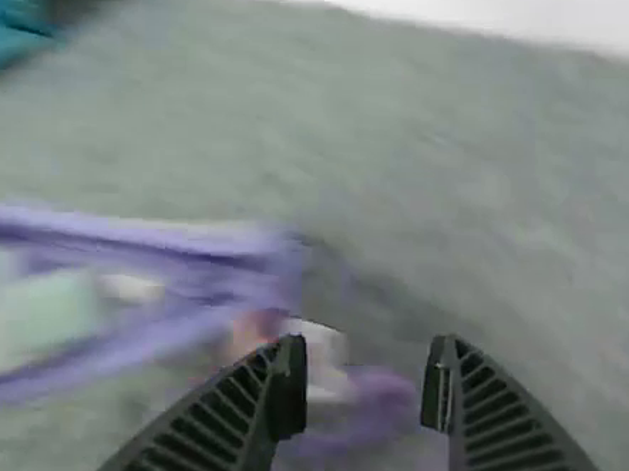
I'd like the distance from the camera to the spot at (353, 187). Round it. The camera is 14 in from the spot at (353, 187).
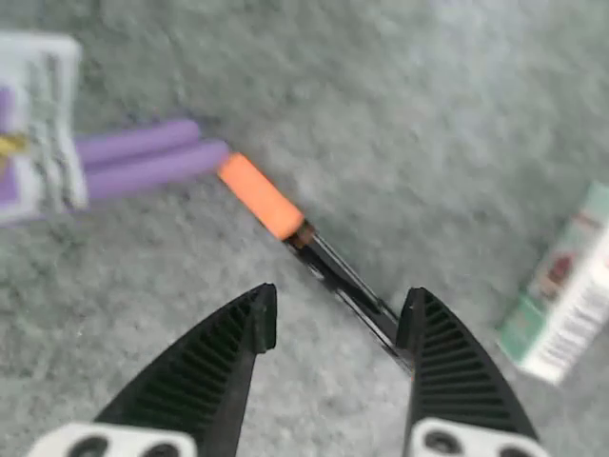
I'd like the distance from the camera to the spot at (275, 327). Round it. The camera is 5 in from the spot at (275, 327).
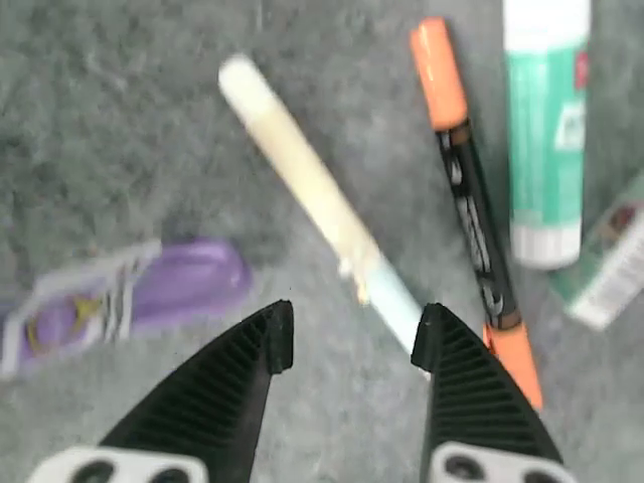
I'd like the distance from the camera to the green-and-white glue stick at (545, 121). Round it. The camera is 5 in from the green-and-white glue stick at (545, 121).
